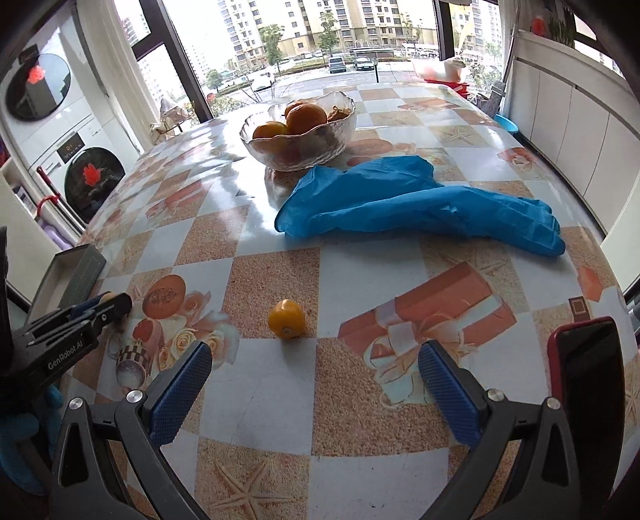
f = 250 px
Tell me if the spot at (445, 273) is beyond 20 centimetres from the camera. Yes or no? No
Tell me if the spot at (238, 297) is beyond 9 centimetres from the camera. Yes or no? Yes
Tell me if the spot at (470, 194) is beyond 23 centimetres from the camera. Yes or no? No
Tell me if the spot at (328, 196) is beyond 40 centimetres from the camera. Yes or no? No
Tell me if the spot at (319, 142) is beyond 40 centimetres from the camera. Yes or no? No
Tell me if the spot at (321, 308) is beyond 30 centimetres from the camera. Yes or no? No
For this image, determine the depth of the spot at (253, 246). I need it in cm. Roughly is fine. 18
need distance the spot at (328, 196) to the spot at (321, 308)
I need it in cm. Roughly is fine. 8
